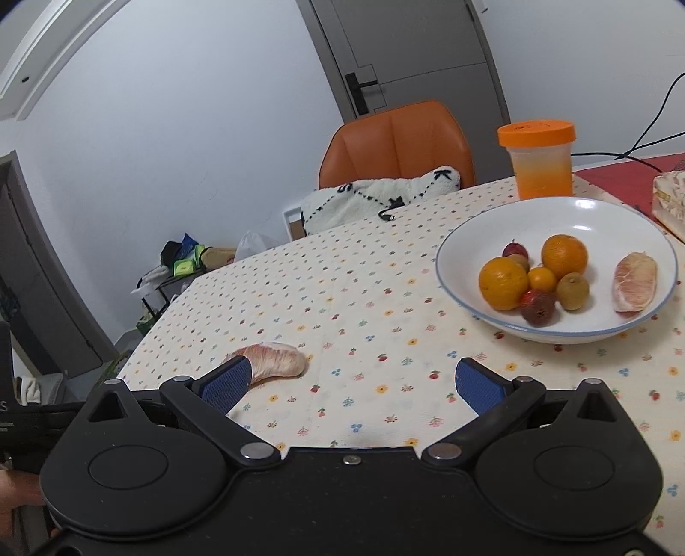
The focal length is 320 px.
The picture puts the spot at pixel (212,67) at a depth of 131 cm.
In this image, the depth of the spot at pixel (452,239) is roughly 27 cm.
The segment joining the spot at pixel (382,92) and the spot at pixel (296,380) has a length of 155 cm.
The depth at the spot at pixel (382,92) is 139 cm.
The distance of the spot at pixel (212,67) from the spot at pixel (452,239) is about 174 cm.
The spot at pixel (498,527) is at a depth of 3 cm.
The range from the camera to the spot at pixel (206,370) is 29 cm.
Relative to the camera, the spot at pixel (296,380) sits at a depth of 24 cm.
